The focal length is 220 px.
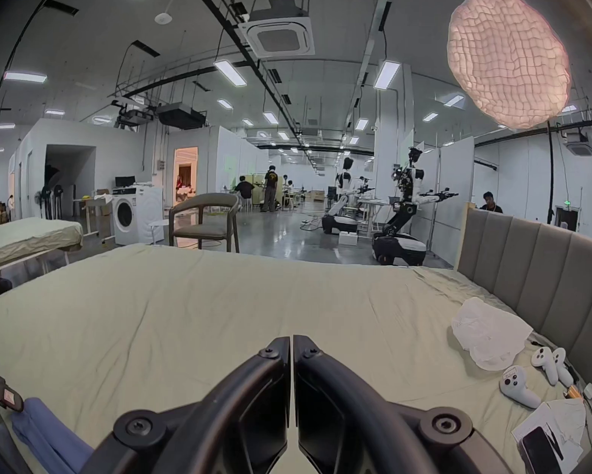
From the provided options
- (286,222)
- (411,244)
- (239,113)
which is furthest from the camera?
(239,113)

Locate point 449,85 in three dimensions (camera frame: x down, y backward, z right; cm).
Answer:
(-496.8, -463.2, 492.9)

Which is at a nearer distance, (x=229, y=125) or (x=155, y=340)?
(x=155, y=340)

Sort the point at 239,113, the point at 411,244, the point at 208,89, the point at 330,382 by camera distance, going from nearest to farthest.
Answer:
the point at 330,382
the point at 411,244
the point at 208,89
the point at 239,113

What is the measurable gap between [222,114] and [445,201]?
8.27 m

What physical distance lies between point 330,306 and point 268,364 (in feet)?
1.94

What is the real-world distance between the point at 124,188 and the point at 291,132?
22.390 feet

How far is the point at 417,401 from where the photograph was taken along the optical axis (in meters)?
0.28

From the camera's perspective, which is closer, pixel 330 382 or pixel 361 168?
pixel 330 382

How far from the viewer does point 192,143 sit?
270.11 inches

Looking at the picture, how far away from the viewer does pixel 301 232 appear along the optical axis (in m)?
4.33

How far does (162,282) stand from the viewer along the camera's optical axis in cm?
67.3

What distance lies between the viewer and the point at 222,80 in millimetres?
5957

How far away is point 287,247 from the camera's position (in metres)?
3.19

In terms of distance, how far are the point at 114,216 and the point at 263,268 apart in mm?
2941

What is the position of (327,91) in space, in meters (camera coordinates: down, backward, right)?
(-5.192, -6.502, 1.110)

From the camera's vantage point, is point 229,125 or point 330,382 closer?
point 330,382

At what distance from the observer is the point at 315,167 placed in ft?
25.15

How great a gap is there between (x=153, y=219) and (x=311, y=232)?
291.7 cm

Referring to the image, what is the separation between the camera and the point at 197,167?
23.031 feet

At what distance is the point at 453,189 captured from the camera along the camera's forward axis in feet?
8.06

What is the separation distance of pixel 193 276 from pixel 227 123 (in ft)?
29.03

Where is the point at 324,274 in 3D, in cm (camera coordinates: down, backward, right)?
(15.6, -89.2, 12.1)
